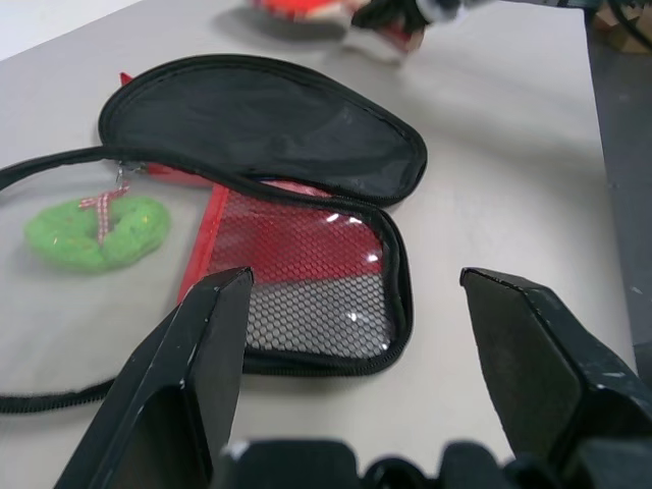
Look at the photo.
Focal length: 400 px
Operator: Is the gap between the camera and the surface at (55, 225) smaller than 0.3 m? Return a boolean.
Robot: true
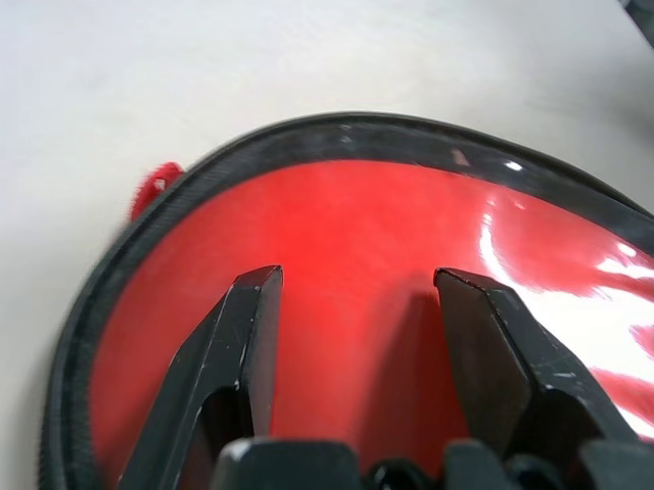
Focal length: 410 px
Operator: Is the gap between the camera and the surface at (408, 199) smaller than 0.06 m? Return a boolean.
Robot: false
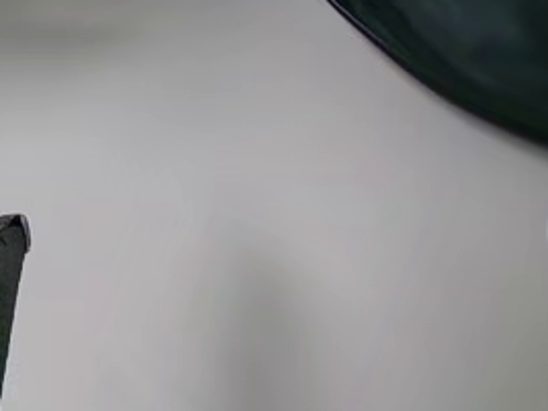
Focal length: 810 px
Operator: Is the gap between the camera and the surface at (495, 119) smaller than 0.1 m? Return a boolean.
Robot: false
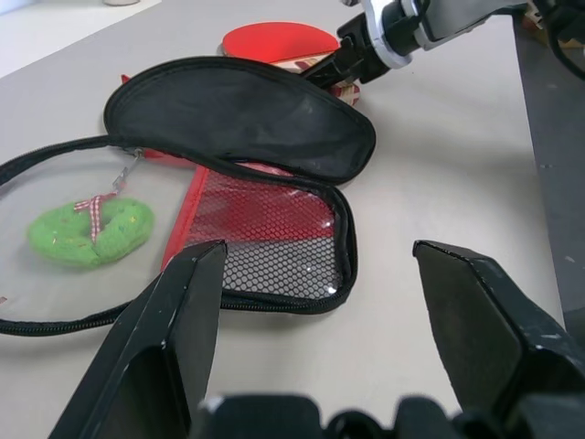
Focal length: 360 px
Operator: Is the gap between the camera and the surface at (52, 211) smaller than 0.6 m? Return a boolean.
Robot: true
